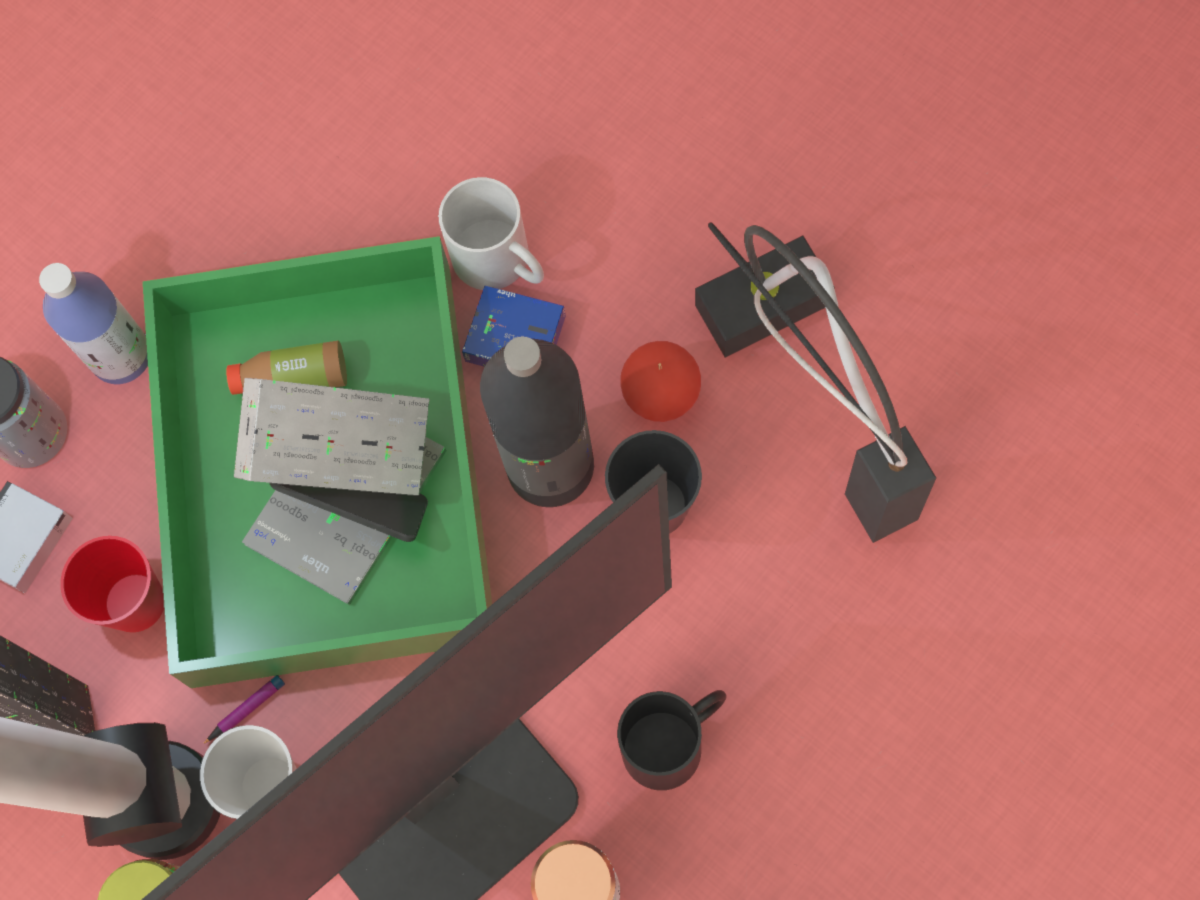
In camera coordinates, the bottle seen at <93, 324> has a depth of 1.72m.
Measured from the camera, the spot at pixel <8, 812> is 1.72m away.
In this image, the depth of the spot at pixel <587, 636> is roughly 1.53m.
